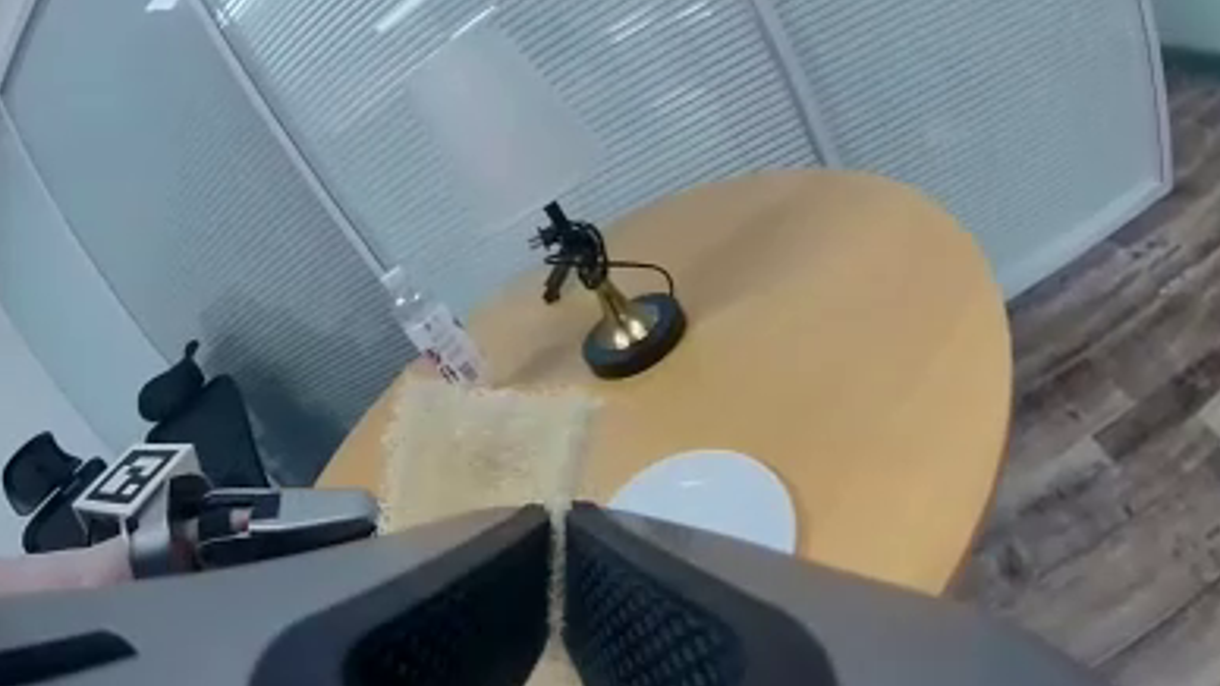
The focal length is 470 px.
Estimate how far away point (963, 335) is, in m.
0.29
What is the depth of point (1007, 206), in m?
0.94
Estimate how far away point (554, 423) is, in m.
0.12
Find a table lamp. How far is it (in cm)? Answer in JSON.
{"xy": [510, 133], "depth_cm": 41.6}
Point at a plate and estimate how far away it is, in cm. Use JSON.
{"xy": [727, 492], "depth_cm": 31.3}
